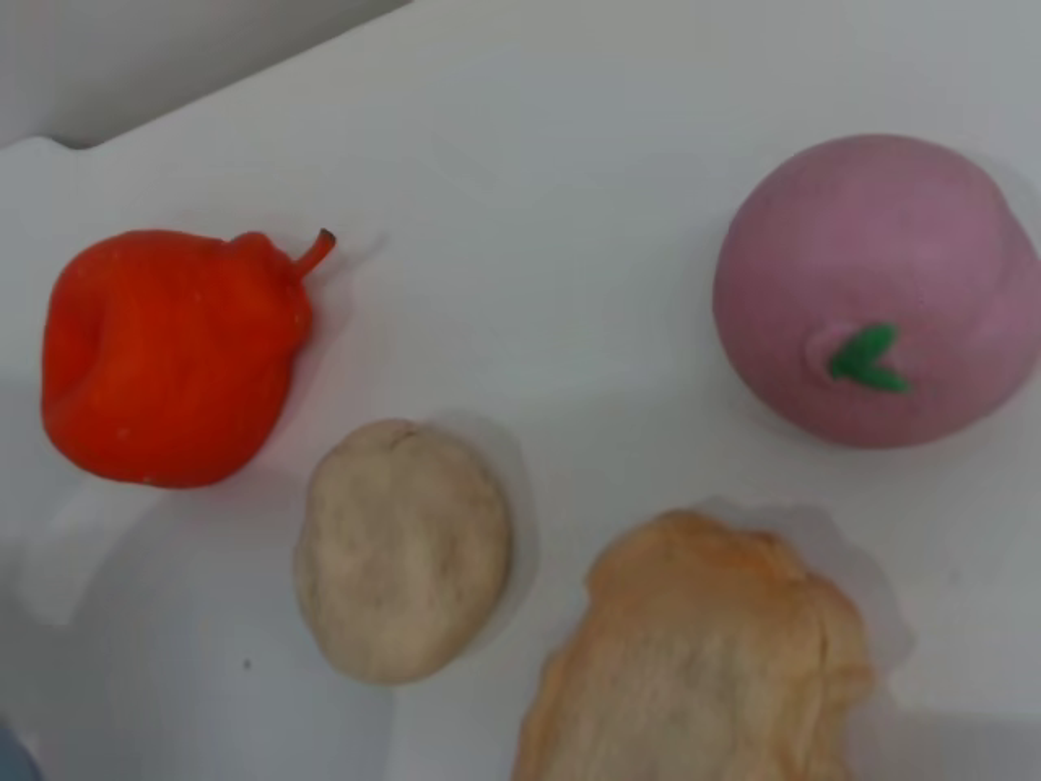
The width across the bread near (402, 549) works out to 0.052 metres.
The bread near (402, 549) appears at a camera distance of 0.231 metres.
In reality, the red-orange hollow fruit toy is 0.078 metres wide.
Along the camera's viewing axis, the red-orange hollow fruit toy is 0.285 metres out.
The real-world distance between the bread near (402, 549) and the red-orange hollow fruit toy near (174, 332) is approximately 0.105 metres.
